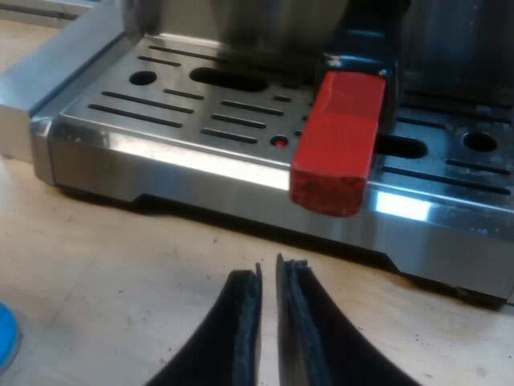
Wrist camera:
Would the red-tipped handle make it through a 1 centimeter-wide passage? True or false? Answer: False
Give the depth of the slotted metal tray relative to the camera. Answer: 31.4 centimeters
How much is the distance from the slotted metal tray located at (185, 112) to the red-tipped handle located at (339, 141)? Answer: 19.2 centimeters
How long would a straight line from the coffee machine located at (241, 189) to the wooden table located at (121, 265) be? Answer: 8.9 centimeters
